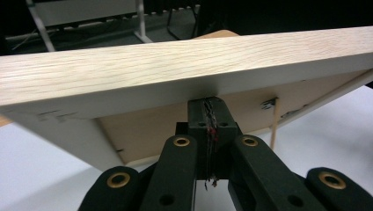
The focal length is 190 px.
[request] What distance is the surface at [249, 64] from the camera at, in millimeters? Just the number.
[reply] 92
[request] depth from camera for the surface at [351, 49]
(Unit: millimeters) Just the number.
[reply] 115
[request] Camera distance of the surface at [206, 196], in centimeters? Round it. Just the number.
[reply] 22
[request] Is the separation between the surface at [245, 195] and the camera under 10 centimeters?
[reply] Yes
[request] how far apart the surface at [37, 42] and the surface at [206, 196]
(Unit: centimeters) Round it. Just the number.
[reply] 185
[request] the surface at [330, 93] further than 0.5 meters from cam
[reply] No
